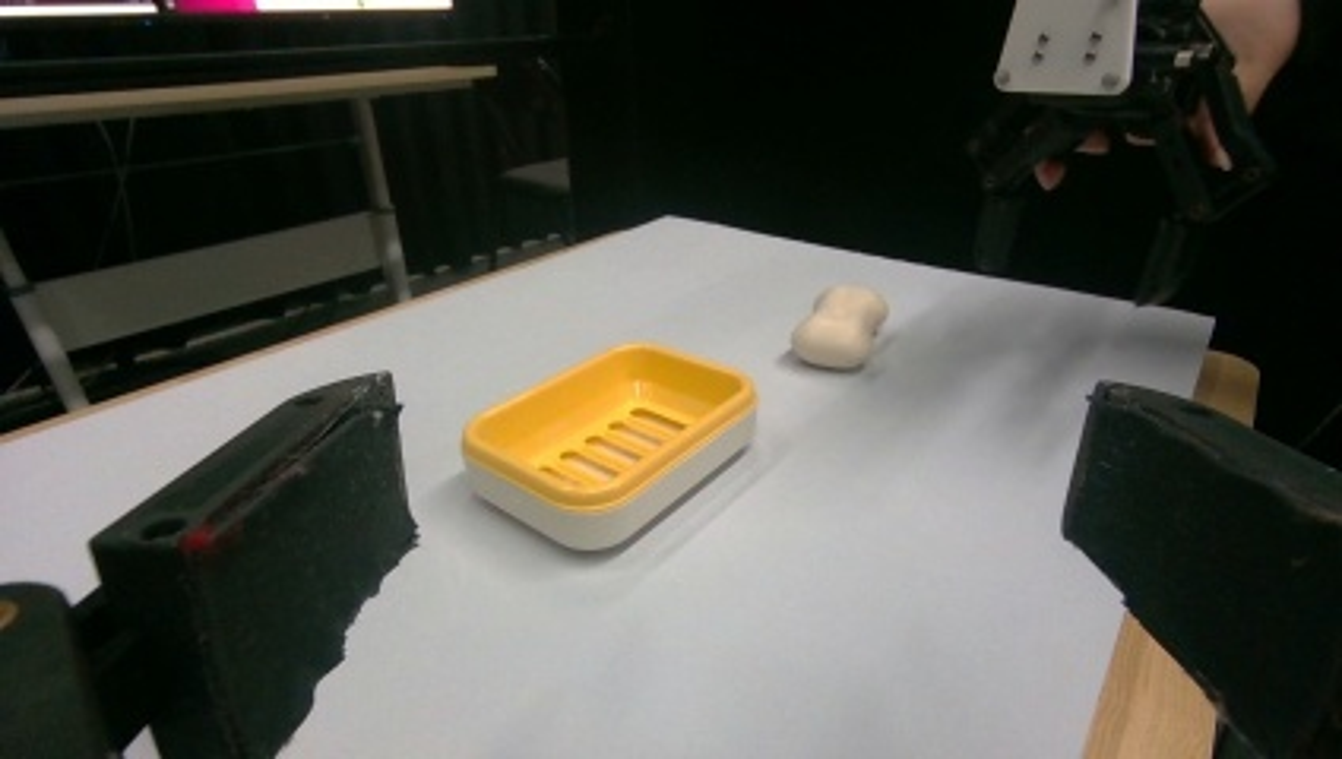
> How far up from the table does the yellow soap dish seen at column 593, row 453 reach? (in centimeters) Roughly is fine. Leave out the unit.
4
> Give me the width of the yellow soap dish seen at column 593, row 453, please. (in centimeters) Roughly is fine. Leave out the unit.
14
